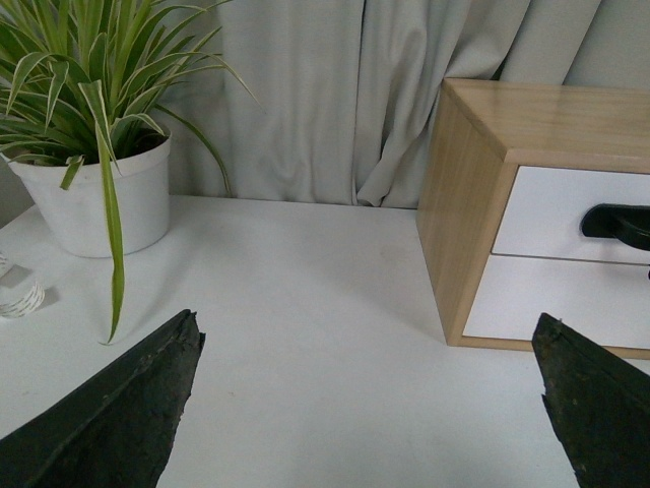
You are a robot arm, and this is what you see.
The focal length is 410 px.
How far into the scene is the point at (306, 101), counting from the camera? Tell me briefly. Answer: Depth: 22.0in.
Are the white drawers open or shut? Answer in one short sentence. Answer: The white drawers are shut.
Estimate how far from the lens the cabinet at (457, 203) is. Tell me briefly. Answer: Estimated at 16.0in.
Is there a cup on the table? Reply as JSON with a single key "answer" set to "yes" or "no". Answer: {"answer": "no"}
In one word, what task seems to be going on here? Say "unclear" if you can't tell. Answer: Unclear
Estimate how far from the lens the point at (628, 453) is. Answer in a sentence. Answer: That's 2.8in.
